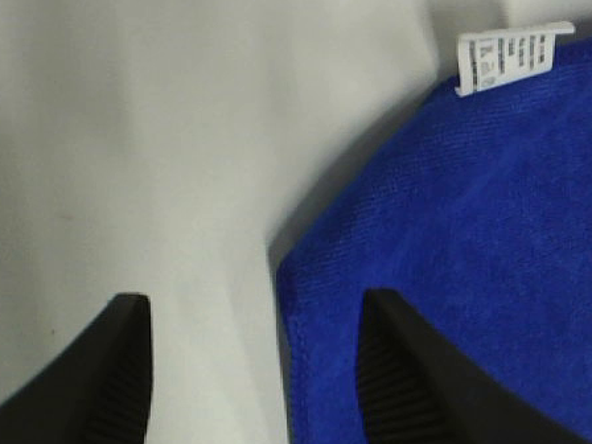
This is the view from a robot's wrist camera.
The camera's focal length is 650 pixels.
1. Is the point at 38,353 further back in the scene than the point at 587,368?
No.
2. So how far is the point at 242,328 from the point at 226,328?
About 0.005 meters.
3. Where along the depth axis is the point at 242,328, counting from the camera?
About 0.194 meters.
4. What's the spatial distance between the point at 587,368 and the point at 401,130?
About 0.121 meters.
